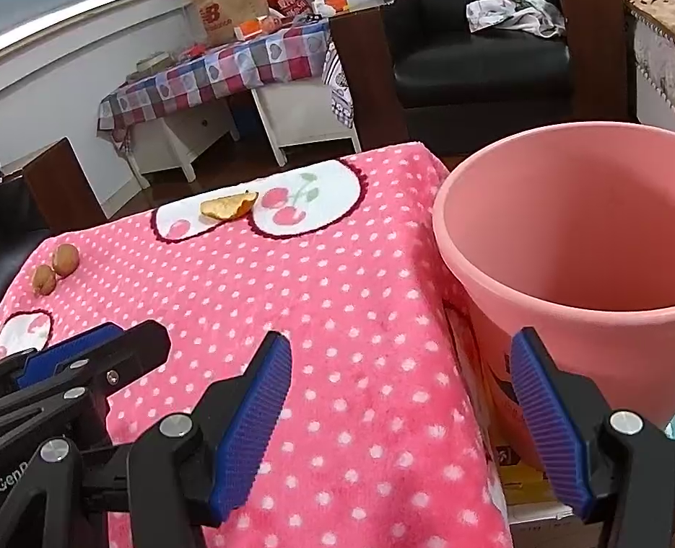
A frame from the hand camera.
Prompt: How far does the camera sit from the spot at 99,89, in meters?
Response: About 1.83 m.

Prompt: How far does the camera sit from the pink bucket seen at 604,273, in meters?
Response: About 0.36 m.

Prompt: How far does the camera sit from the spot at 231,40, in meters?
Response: About 1.71 m.

